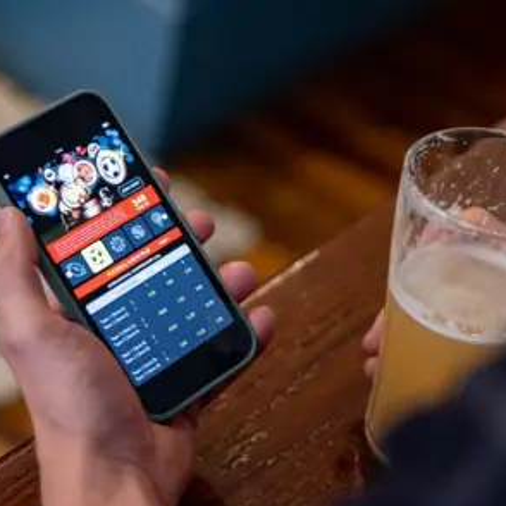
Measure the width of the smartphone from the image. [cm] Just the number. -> 6.3
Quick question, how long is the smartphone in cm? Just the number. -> 14.0
